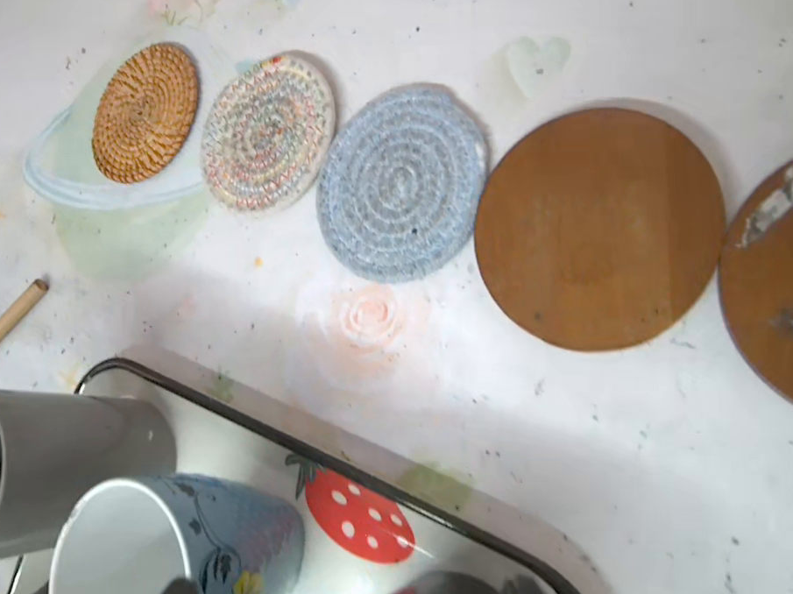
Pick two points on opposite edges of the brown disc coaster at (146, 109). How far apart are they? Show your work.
Real span ≈ 10.9 cm
Edges: (112, 179), (179, 46)
Span in the image = sqrt((179 - 112)^2 + (179 - 46)^2) = 149 px
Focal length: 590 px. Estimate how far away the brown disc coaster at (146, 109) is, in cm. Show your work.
Distance from the camera = focal length * real span / span in the image = 590 * 10.9 / 149 = 43.2 cm
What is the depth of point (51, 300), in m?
0.467
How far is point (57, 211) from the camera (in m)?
0.488
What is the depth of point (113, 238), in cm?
44.8
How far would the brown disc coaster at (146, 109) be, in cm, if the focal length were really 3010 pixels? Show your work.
Distance from the camera = focal length * real span / span in the image = 3010 * 10.9 / 149 = 220.2 cm
